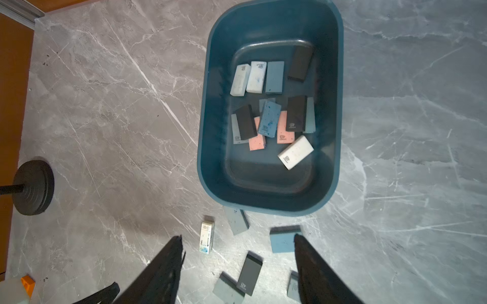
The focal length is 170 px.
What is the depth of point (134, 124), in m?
0.333
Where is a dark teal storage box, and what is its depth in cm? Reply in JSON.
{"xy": [208, 131], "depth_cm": 23.2}
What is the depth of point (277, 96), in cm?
26.0
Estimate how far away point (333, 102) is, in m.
0.192
